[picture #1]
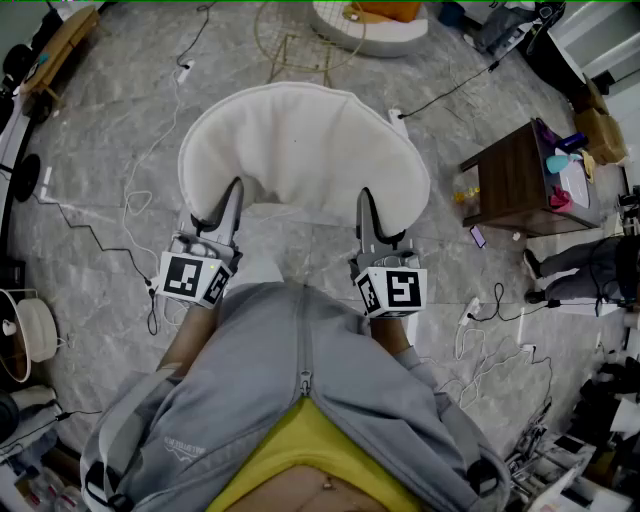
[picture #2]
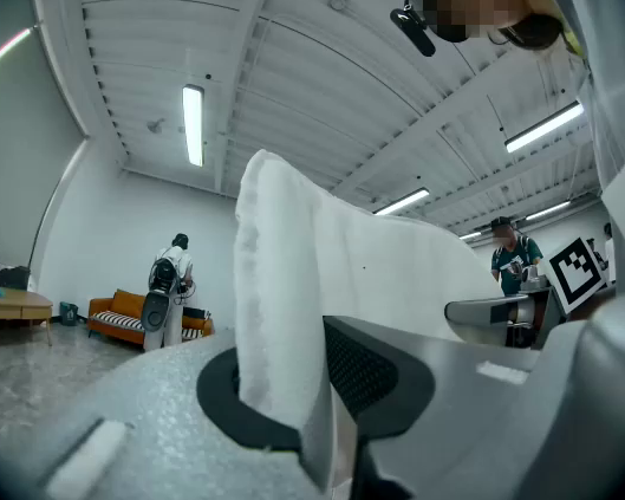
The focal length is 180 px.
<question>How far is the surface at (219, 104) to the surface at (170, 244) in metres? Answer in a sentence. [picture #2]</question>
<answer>A straight line from the surface at (219, 104) to the surface at (170, 244) would be 2.32 metres long.</answer>
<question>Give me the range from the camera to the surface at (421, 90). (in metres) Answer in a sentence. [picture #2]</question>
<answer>The surface at (421, 90) has a depth from the camera of 1.18 metres.</answer>
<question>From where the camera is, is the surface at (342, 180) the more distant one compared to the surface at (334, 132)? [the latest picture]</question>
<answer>Yes.</answer>
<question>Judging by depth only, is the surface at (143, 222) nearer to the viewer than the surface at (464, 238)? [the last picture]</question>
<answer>Yes.</answer>
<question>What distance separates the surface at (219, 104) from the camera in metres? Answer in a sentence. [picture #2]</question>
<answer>The estimated depth of the surface at (219, 104) from the camera is 1.46 metres.</answer>
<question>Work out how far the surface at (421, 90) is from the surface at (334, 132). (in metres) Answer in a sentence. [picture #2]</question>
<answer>Taking depth into account, the surface at (421, 90) and the surface at (334, 132) are 1.06 metres apart.</answer>
